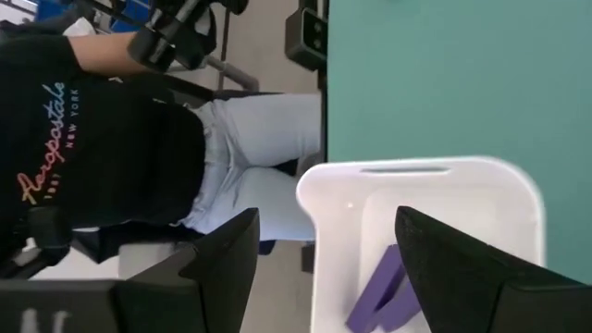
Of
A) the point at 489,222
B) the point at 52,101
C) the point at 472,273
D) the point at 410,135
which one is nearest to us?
the point at 472,273

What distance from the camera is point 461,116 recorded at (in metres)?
0.219

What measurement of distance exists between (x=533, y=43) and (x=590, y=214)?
0.111 m

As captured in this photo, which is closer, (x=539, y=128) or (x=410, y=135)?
(x=539, y=128)

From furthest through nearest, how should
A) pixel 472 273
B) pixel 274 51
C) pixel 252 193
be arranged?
1. pixel 274 51
2. pixel 252 193
3. pixel 472 273

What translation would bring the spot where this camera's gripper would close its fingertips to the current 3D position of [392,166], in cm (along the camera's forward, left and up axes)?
(7.0, -4.7, 1.9)

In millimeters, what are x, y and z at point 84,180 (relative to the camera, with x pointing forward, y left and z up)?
(524, 376, -23)

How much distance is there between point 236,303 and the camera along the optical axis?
0.078 m

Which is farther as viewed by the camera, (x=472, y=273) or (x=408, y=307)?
(x=408, y=307)

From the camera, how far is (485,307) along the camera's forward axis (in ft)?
0.202

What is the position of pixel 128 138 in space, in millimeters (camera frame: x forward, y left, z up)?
(578, 329, 58)

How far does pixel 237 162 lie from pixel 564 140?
26.86 inches

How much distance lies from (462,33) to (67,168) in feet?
1.957

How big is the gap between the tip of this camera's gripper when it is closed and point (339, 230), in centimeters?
13.9

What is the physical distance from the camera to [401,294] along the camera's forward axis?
211 mm

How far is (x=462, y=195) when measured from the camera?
0.209 m

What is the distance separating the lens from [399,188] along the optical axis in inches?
9.49

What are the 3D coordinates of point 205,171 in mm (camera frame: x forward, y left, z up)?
(731, 223, -9)

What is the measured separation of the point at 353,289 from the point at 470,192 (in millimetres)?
120

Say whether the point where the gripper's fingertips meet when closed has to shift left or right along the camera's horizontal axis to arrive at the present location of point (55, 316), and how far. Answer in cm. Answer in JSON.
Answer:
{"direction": "left", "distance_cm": 3.9}

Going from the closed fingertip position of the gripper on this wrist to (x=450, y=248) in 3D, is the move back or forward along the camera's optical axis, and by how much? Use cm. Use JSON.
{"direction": "back", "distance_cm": 3.6}

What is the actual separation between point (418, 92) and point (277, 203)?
557 millimetres

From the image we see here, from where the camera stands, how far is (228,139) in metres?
0.788

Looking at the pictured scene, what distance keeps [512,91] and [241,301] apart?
216mm

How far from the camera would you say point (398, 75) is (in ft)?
0.854

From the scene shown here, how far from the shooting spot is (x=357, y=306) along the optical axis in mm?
233
